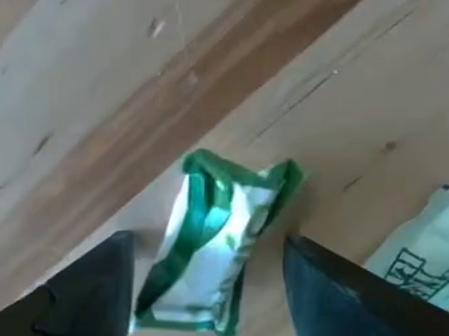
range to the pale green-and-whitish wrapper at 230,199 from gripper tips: 1 inch
